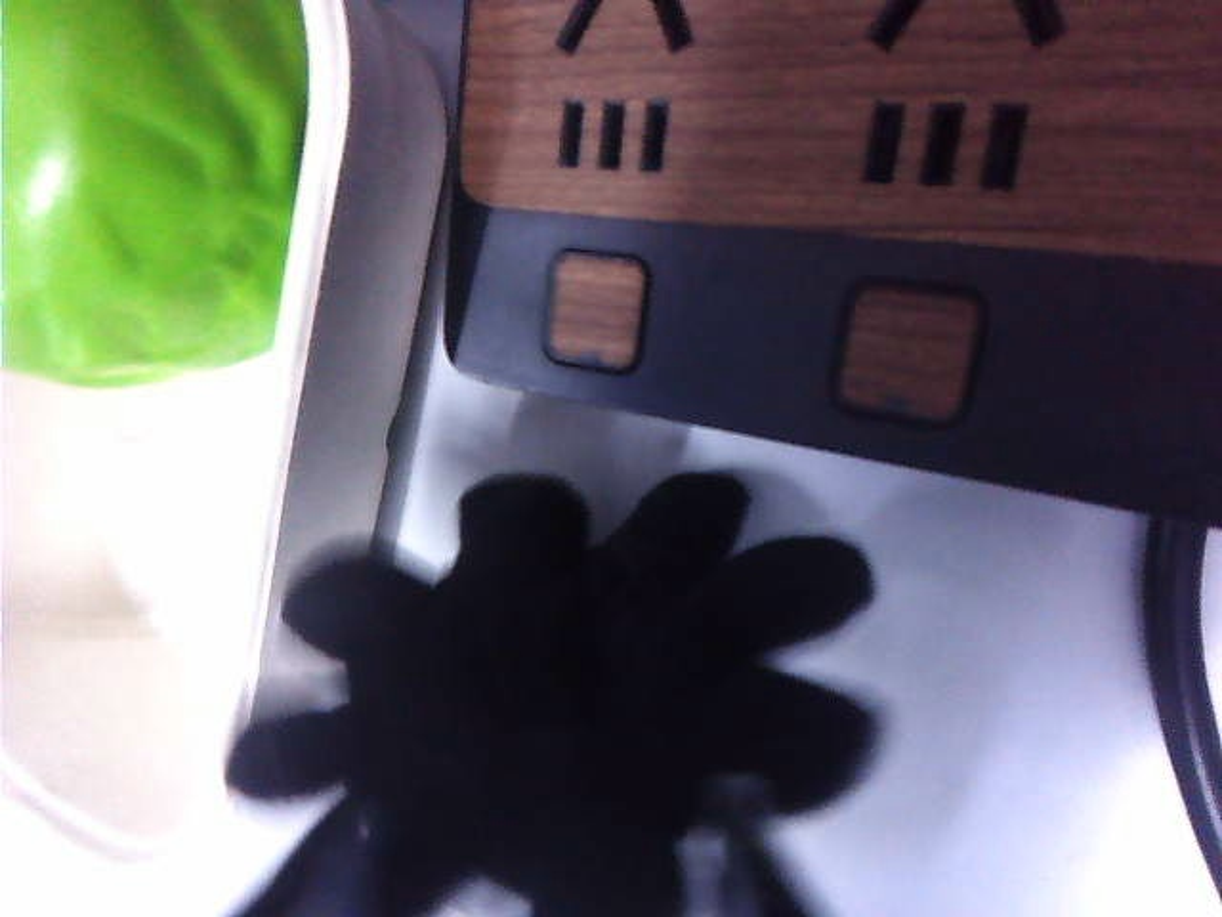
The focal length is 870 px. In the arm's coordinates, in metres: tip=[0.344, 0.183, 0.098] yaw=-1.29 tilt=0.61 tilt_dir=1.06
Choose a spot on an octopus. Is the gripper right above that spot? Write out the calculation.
Octopus: at (592, 669)
Where the gripper would land: (636, 713)
Error right in the image ~ -0.008 m
Error up in the image ~ 0.004 m
Image right, in the arm's axes = (cos(yaw), sin(yaw)) = (cos(-1.29), sin(-1.29)) = (0.277, -0.961)
Image up, in the arm's axes = (-sin(yaw), cos(yaw)) = (0.961, 0.277)
Move = error right * image right + error up * image up = -0.008 * (0.277, -0.961) + 0.004 * (0.961, 0.277) = (0.002, 0.009) m
Target = tip + move = (0.344, 0.183) + (0.002, 0.009) = (0.346, 0.192) m
Length of the move = sqrt(0.002**2 + 0.009**2) = 0.009 m
Lined up (within 0.02 m)? 0.009 < 0.02, so yes
